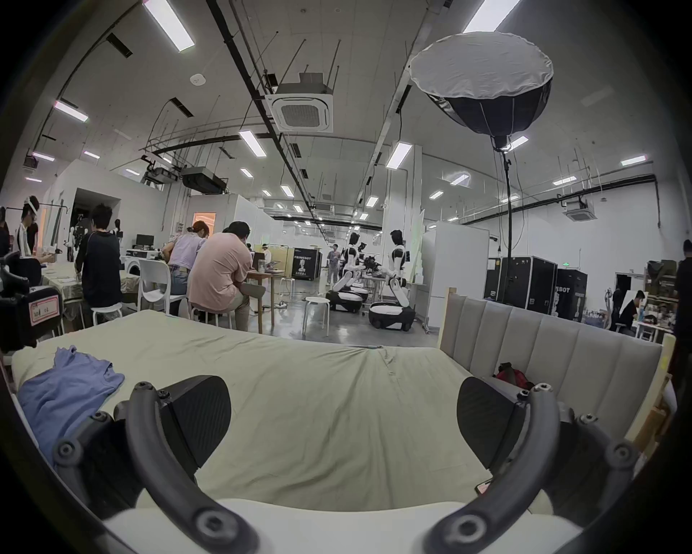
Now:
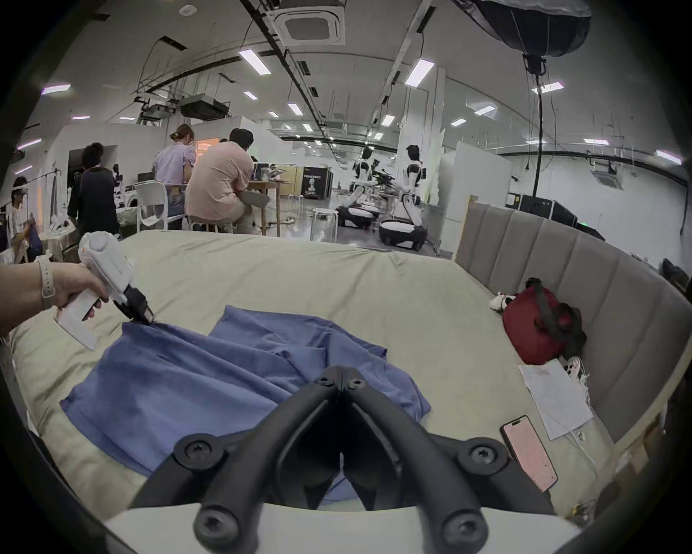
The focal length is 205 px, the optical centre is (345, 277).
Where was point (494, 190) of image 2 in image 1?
[473, 264]
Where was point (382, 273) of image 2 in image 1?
[374, 373]
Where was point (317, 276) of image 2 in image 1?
[320, 382]
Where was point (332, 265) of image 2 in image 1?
[331, 369]
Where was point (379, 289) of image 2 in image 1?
[373, 391]
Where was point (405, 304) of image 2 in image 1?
[395, 403]
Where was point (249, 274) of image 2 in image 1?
[261, 381]
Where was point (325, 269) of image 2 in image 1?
[326, 374]
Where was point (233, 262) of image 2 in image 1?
[243, 366]
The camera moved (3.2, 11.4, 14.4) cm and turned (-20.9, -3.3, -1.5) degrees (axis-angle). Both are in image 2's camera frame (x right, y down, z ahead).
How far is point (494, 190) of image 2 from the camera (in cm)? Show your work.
Match in image 1: (473, 264)
Lens distortion: too large to triangulate
Depth ≈ 222.4 cm
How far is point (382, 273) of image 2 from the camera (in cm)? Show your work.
Match in image 1: (374, 373)
Lens distortion: too large to triangulate
Depth ≈ 72.7 cm
